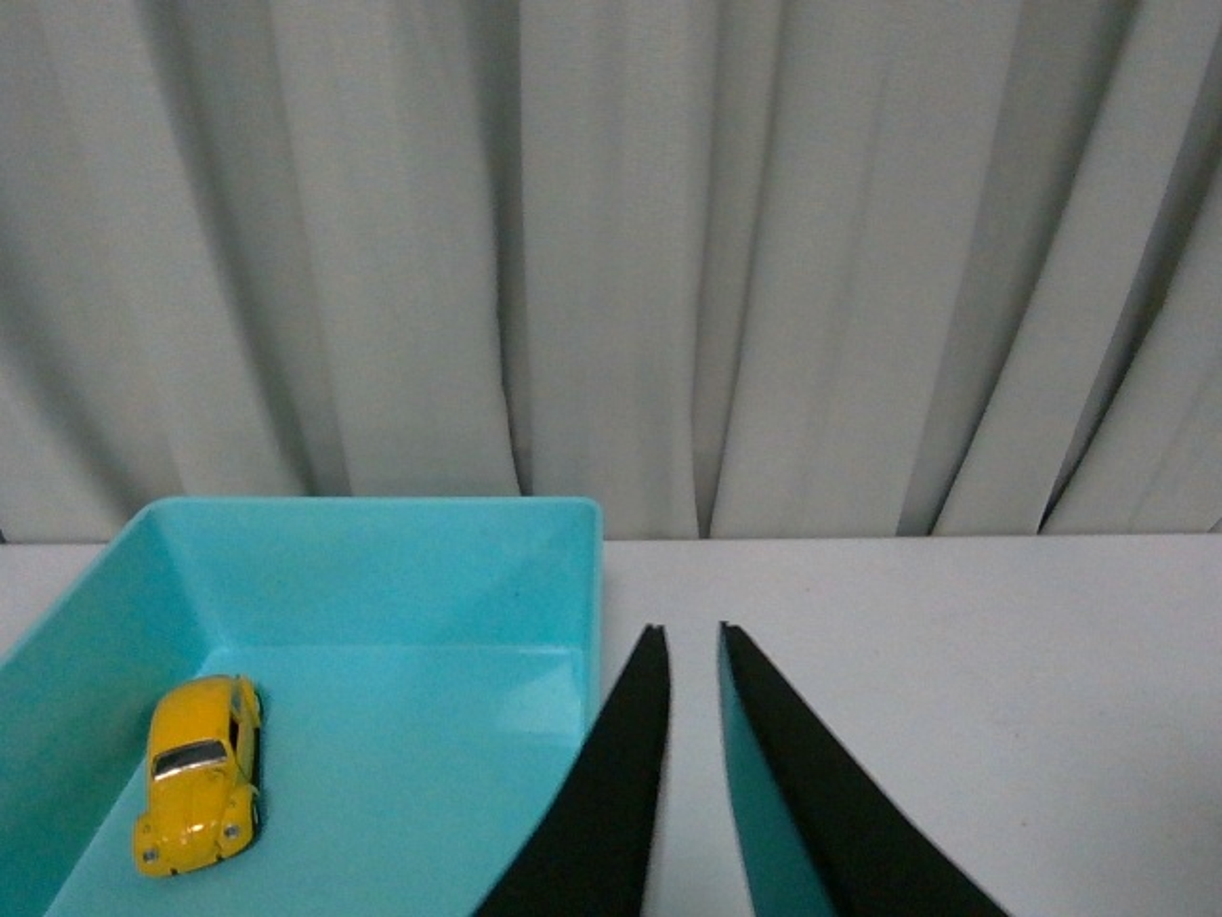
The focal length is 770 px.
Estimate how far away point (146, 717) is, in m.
0.386
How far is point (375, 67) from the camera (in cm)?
36.2
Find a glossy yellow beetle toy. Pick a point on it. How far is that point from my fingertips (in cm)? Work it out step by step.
Where the fingertips would meet: at (677, 630), depth ~ 10.2 cm
Glossy yellow beetle toy: at (197, 770), depth ~ 33.4 cm
Ahead = object depth - fingertip depth = 33.4 - 10.2 = 23.2 cm
Right of the fingertips ~ -19.1 cm
Down from the fingertips ~ 11.2 cm
Distance = sqrt(ahead**2 + right**2 + down**2) = sqrt(23.2**2 + (-19.1)**2 + 11.2**2) = 32.1 cm
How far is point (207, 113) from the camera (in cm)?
39.3
